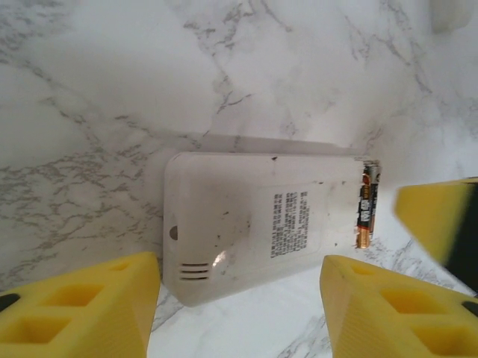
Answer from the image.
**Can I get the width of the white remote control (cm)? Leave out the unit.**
5

